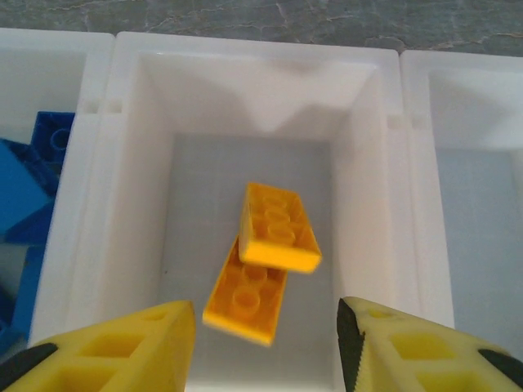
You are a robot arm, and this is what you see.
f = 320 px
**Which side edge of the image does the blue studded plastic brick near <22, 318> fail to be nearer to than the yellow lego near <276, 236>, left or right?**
Right.

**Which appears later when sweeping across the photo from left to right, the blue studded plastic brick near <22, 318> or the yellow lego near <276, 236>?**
The yellow lego.

